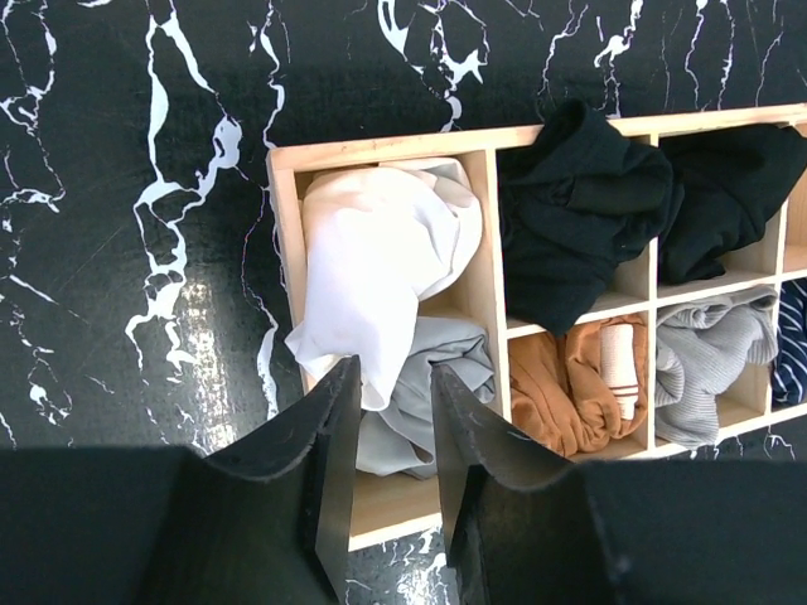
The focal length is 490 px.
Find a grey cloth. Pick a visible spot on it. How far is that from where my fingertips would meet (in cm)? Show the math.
Where the fingertips would meet: pixel (398, 371), depth ≈ 14.9 cm
Grey cloth: pixel (708, 339), depth ≈ 23.7 cm
Ahead = object depth − fingertip depth = 23.7 − 14.9 = 8.8 cm
Right of the fingertips ≈ 14.9 cm
Down from the fingertips ≈ -0.3 cm
Distance = √(ahead² + right² + down²) = √(8.8² + 14.9² + (-0.3)²) = 17.3 cm
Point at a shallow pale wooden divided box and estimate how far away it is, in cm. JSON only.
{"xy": [399, 504], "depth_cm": 21.3}
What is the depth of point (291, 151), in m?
0.162
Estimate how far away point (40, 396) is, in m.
0.203
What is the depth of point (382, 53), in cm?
21.4
